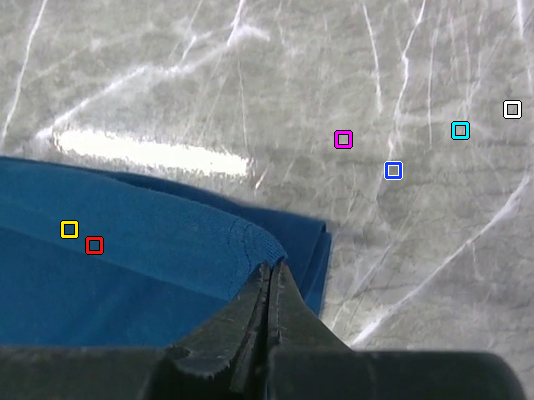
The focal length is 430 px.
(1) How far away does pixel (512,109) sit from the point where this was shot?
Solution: I'd estimate 210 millimeters.
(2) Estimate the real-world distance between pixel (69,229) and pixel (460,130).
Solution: roughly 225 millimeters
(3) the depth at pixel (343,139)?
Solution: Roughly 228 millimeters from the viewpoint.
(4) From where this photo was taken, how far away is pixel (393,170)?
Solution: Depth: 223 millimeters.
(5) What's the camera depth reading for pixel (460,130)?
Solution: Around 215 millimeters.
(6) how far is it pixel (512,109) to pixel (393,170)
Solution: 66 millimeters or so.
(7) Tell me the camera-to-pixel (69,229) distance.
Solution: 256 millimeters from the camera.
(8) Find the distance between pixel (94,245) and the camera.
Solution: It's roughly 253 millimeters from the lens.
